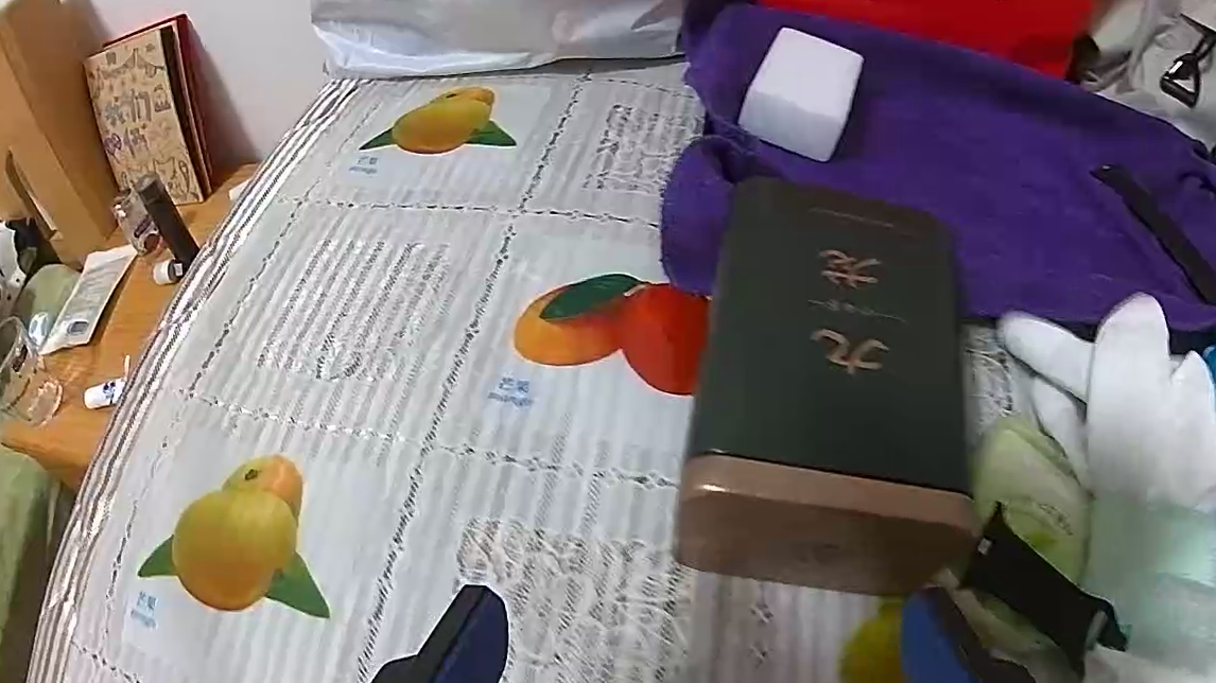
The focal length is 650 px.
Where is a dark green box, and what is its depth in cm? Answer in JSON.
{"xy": [828, 369], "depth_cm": 17.4}
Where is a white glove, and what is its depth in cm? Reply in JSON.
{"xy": [1141, 390], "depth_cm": 19.8}
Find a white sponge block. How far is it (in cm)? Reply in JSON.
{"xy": [801, 93], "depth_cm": 29.1}
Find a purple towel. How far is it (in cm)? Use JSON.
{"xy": [992, 168], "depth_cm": 33.0}
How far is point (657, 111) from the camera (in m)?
0.330
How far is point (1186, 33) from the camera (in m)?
0.303
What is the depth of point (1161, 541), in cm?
18.8
